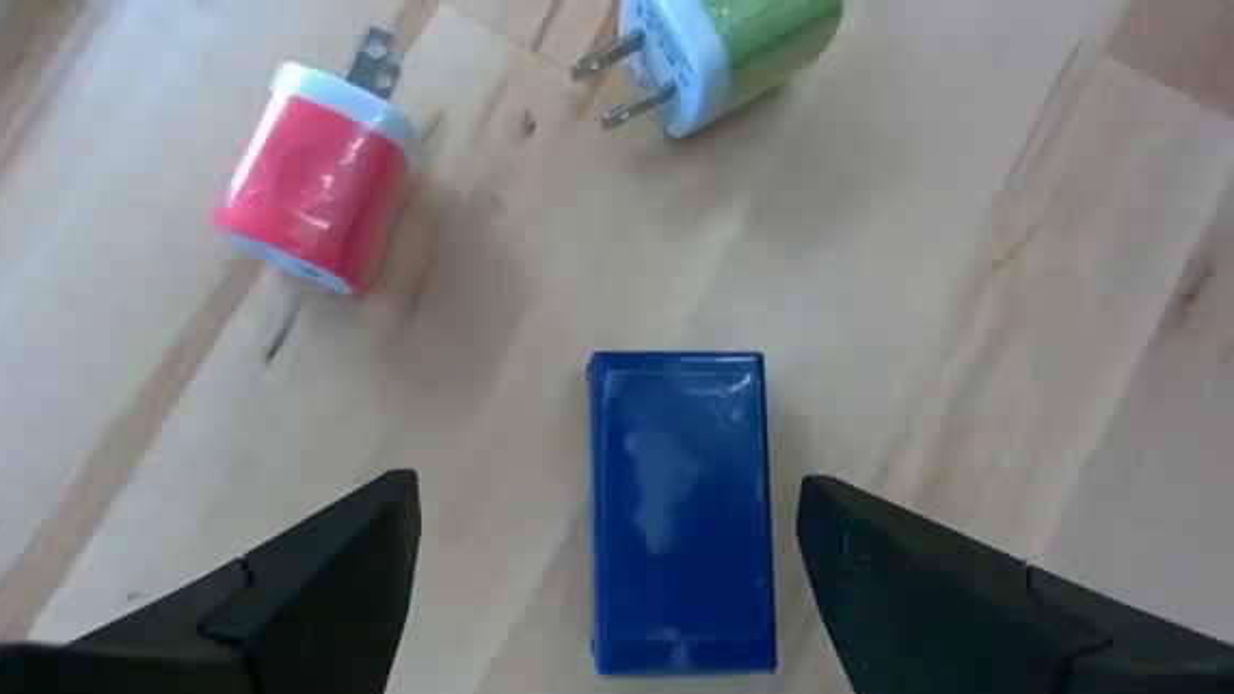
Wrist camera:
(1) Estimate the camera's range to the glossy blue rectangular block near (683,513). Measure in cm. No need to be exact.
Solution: The depth is 13 cm.
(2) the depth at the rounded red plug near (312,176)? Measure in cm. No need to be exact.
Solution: It's roughly 13 cm from the lens.
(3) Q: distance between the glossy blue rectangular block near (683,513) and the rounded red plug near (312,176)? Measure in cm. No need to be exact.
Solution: It comes to 9 cm.
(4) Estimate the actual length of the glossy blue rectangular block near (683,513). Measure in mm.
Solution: 58 mm.
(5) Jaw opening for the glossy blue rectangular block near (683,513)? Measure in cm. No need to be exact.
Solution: Somewhere near 3 cm.
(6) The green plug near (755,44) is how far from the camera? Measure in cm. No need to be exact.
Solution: The depth is 13 cm.
